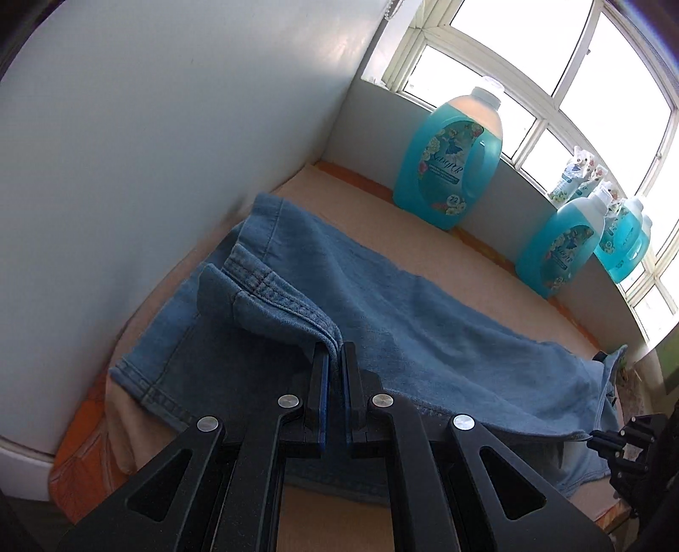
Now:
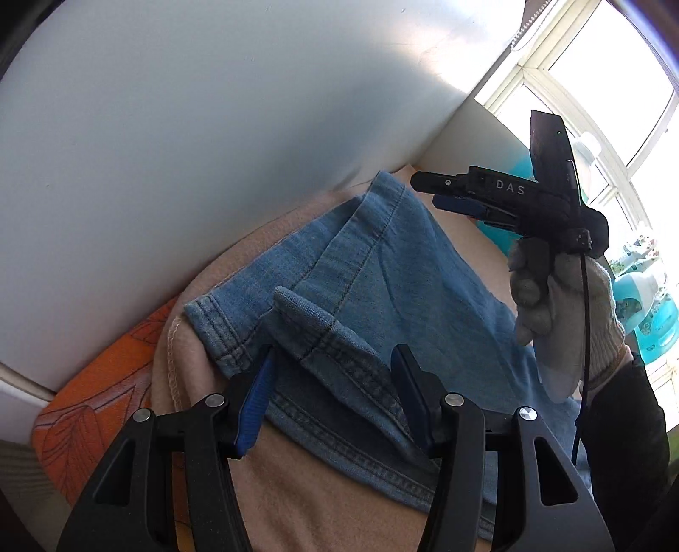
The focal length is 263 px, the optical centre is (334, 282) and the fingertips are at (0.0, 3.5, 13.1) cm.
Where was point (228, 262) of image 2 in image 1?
[136, 324]
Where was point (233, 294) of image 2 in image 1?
[143, 349]
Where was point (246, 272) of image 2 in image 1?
[150, 329]
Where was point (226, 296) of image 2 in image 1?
[139, 352]
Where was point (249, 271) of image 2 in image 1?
[152, 328]
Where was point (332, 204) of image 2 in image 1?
[219, 238]
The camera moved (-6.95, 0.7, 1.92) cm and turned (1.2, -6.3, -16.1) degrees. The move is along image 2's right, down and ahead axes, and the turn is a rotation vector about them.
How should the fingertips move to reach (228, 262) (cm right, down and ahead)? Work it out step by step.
In image 1: (136, 324)
Lens distortion: too large to triangulate
Depth ≈ 15.1 cm
Right of the camera ≈ -6.5 cm
Down from the camera ≈ -1.3 cm
From the fingertips = (right, down, depth) - fingertips = (-6.5, -1.3, 15.1) - (0.0, 3.5, 13.1) = (-6.5, -4.8, 2.0) cm
Between the fingers? no
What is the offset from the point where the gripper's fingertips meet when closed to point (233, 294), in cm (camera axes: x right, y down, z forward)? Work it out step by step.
In image 1: (143, 349)
Lens distortion: too large to triangulate
Depth ≈ 13.1 cm
Right of the camera ≈ -5.4 cm
Down from the camera ≈ 0.6 cm
From the fingertips = (right, down, depth) - fingertips = (-5.4, 0.6, 13.1) - (0.0, 3.5, 13.1) = (-5.4, -2.9, 0.0) cm
Between the fingers? no
